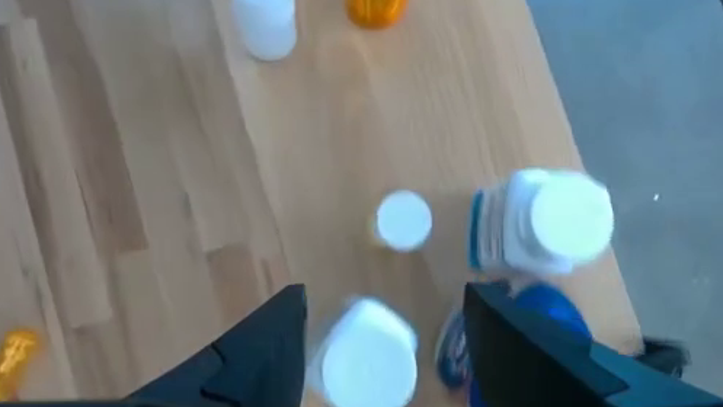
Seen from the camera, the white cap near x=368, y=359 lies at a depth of 0.185 metres.
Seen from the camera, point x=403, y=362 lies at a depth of 0.187 metres.
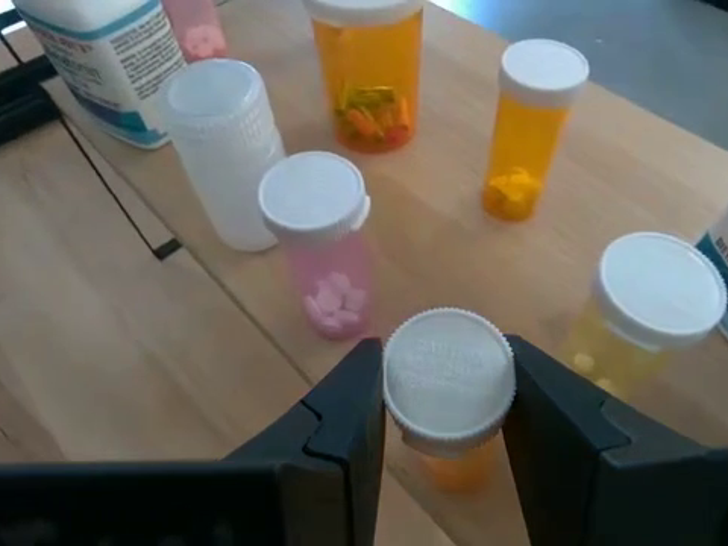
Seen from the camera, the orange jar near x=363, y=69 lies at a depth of 0.181 metres.
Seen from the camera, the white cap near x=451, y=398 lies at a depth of 0.090 metres.
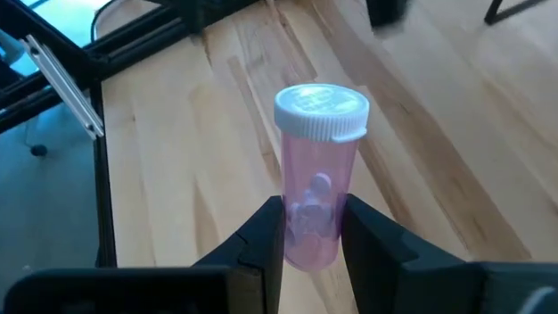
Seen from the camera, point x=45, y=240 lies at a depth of 1.431 metres.
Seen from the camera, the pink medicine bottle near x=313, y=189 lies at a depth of 0.091 metres.
